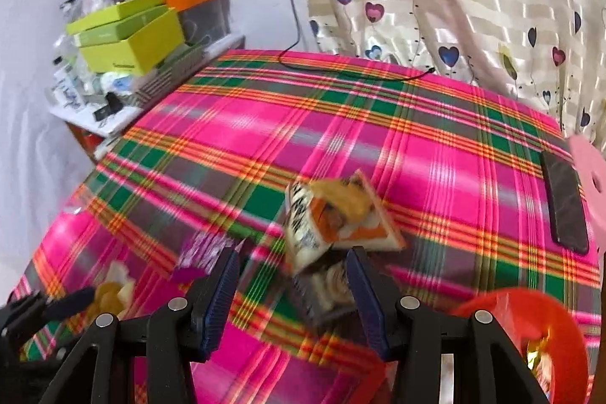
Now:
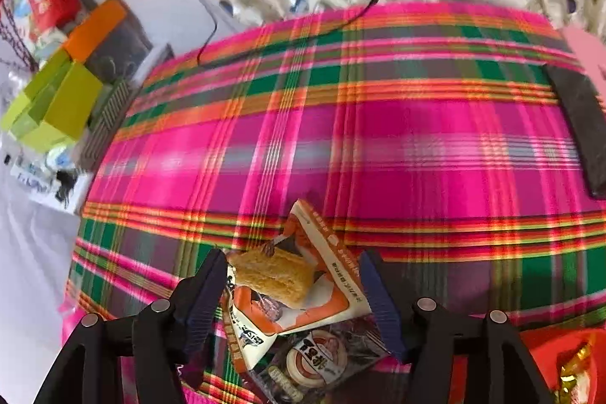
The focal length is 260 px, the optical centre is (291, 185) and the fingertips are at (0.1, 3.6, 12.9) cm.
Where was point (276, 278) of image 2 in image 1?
[346, 199]
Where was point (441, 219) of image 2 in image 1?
[446, 217]
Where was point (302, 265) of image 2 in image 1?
[364, 198]
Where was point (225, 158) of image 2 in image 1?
[295, 133]
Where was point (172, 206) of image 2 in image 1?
[236, 151]
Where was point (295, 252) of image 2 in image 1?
[361, 189]
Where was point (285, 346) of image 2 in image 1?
[329, 261]
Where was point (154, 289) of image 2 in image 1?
[194, 208]
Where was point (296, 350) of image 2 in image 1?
[335, 268]
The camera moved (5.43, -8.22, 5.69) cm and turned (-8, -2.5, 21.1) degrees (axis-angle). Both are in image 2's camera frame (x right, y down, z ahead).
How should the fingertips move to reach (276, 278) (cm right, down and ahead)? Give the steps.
Same point in image 1: (346, 199)
Lens distortion: small
With the camera's turn undone = (346, 199) rotated by (8, 2.5, -21.1) degrees = (353, 140)
Shift in y = 140 - 278 = -138 px
Pixels from centre = 140 - 185 = -45 px
Depth = (focal length × move down - pixels from centre × move ahead) / shift = (260 × (-8.22) - (-45) × 5.69) / (-138) = (-2137.2 - (-256.05)) / (-138) = -1881.15 / (-138) = 13.6 cm
Right of the camera ≈ -0.8 cm
Down from the camera ≈ 5.1 cm
From the fingertips = (right, down, depth) - fingertips = (-0.8, 5.1, 13.6) - (0.1, 3.6, 12.9) = (-0.9, 1.5, 0.7) cm
Would closing now pinch that exact spot? maybe
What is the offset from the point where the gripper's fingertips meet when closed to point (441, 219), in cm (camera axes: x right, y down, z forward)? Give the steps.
Same point in image 1: (446, 217)
Lens distortion: too large to triangulate
Depth by eye ≈ 16.1 cm
Right of the camera ≈ 10.6 cm
Down from the camera ≈ 2.4 cm
From the fingertips = (right, down, depth) - fingertips = (10.6, 2.4, 16.1) - (0.1, 3.6, 12.9) = (10.5, -1.2, 3.2) cm
Would closing now pinch that exact spot? no
